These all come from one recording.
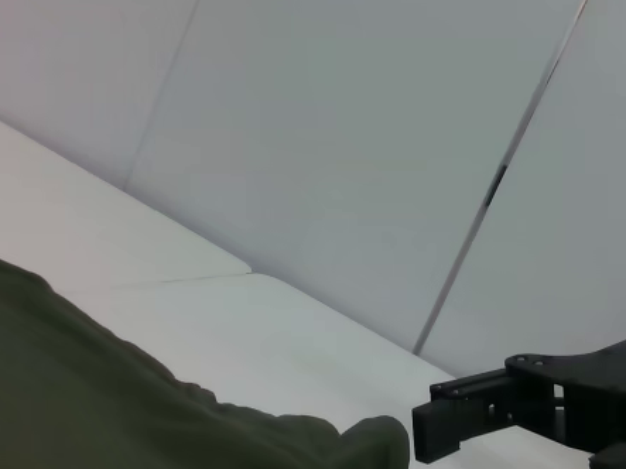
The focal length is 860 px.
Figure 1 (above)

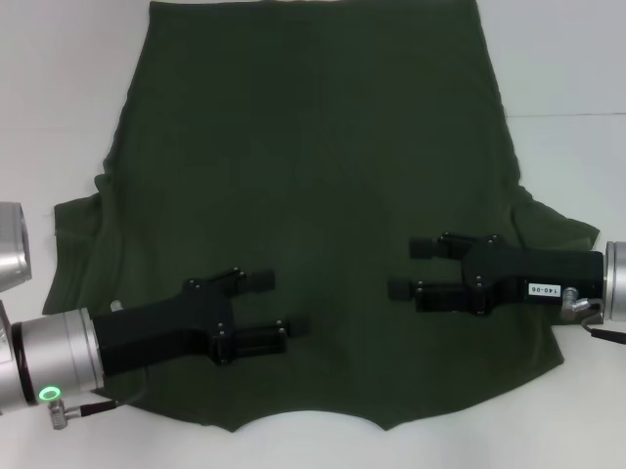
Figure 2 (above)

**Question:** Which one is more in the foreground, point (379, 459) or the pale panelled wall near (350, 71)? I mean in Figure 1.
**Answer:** point (379, 459)

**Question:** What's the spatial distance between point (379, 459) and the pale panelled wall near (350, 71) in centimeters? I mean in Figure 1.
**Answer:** 47.5

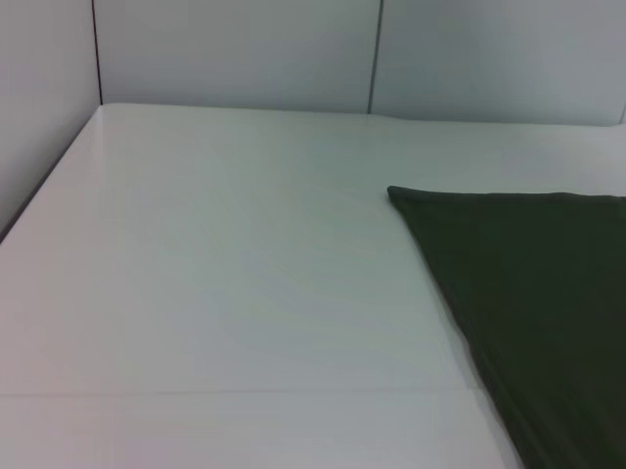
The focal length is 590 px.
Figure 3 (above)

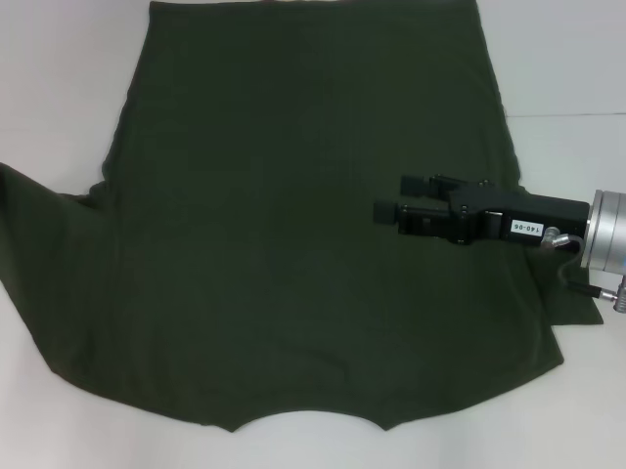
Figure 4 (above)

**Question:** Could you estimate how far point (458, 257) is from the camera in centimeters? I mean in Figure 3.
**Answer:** 50.5

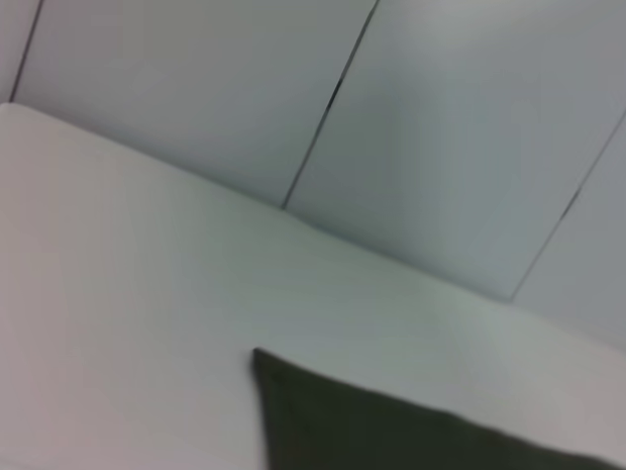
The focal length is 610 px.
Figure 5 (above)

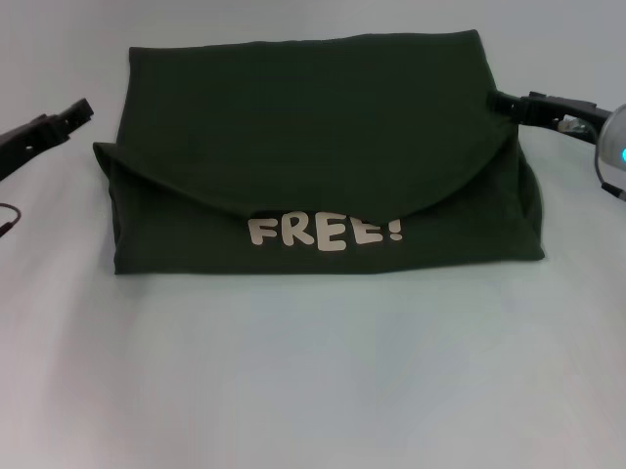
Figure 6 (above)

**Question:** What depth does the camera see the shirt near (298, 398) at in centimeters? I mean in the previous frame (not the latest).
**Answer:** 45.7

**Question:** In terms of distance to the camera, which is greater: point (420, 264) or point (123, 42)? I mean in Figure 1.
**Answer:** point (123, 42)

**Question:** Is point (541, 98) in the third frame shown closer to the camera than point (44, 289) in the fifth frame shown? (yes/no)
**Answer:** no

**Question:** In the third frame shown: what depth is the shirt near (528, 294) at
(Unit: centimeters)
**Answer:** 45.9

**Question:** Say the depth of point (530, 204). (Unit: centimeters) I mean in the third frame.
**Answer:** 60.7

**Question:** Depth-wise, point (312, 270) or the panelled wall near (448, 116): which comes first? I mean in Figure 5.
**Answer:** point (312, 270)

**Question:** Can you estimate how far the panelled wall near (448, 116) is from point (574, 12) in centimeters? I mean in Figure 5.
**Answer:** 20.8

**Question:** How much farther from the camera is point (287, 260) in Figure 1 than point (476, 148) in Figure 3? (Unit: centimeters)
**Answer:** 13.6

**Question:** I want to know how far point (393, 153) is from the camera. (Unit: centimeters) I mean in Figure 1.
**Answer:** 86.0

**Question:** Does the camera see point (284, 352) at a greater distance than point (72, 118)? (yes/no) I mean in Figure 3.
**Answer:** no

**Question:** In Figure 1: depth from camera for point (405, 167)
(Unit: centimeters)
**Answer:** 85.6

